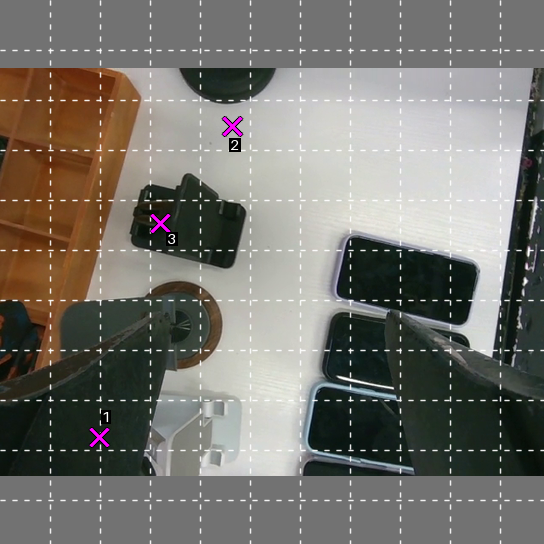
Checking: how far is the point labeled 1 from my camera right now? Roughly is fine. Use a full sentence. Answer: The depth of the point labeled 1 is 0.09 meters.
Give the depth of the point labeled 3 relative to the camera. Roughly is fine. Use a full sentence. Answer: The scene depth at the point labeled 3 is 0.33 meters.
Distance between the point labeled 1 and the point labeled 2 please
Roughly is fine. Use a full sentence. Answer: Measured point to point, the point labeled 1 and the point labeled 2 are 0.37 meters apart.
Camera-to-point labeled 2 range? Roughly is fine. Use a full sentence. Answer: The range from the camera to the point labeled 2 is 0.41 meters.
